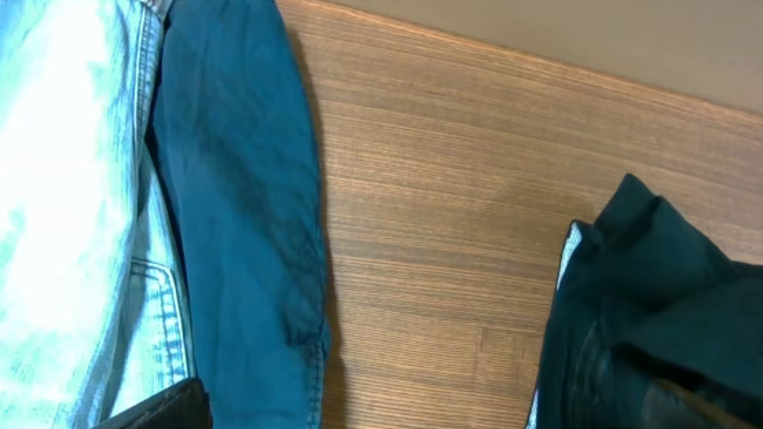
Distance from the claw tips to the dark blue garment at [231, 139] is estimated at 0.298 metres.
